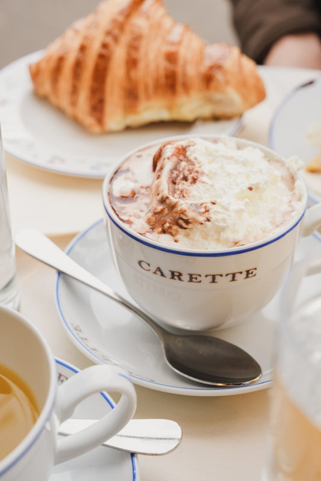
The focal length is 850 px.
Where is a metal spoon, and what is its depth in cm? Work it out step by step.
Pixel: (174, 346)
Edge pixels: (17, 234), (250, 382)
Size in pixels = √((250 − 17)² + (382 − 234)²) = 276 px
True size ≈ 12.0 cm
Depth = focal length × true size / size in pixels = 850 × 12.0 / 276 = 37.0 cm
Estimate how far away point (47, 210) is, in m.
0.483
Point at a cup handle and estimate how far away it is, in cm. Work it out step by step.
Pixel: (103, 424)
Edge pixels: (58, 463), (118, 368)
Size in pixels = √((118 − 58)² + (463 − 368)²) = 112 px
True size ≈ 3.9 cm
Depth = focal length × true size / size in pixels = 850 × 3.9 / 112 = 29.6 cm
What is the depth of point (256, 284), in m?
0.361
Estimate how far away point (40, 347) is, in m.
0.303
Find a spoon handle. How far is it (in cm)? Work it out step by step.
Pixel: (70, 268)
Edge pixels: (18, 232), (161, 333)
Size in pixels = √((161 − 18)² + (333 − 232)²) = 175 px
True size ≈ 8.5 cm
Depth = focal length × true size / size in pixels = 850 × 8.5 / 175 = 41.3 cm
